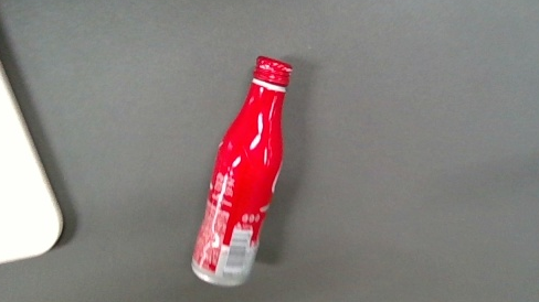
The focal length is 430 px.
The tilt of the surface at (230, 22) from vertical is 90 deg.
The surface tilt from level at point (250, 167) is 13 deg.
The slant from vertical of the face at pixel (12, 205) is 88 deg.
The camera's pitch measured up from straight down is 12 deg.
